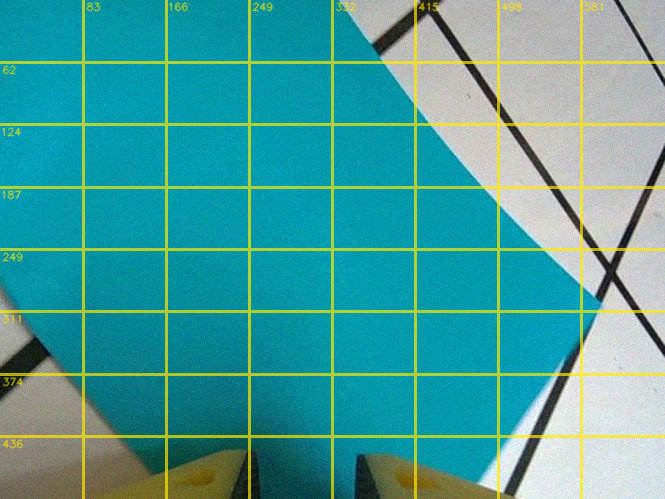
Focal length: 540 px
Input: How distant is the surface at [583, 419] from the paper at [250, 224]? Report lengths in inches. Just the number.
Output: 4.4
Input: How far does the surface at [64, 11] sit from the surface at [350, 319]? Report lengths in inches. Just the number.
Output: 3.1
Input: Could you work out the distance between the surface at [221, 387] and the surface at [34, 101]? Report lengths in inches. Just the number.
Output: 2.3
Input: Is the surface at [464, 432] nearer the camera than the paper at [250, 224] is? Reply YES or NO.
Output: NO
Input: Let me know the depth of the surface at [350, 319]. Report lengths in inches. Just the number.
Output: 4.5
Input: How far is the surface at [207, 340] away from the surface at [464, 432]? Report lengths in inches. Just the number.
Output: 2.7
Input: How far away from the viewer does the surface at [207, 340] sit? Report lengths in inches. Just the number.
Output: 3.8
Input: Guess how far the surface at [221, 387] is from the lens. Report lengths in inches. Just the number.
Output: 3.8
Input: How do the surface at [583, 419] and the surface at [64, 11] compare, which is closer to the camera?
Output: surface at [64, 11]
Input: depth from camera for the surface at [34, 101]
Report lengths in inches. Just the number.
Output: 3.5
